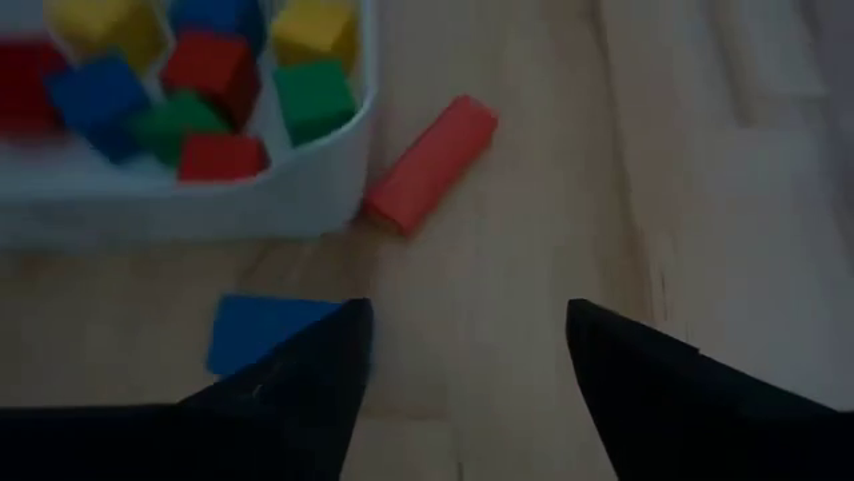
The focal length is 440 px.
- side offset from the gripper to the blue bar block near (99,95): 15.3 centimetres left.
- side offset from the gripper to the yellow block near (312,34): 6.5 centimetres left.
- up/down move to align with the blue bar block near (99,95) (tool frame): 5.0 centimetres up.
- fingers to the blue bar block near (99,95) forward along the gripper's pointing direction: 9.9 centimetres.
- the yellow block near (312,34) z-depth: 19.9 centimetres.
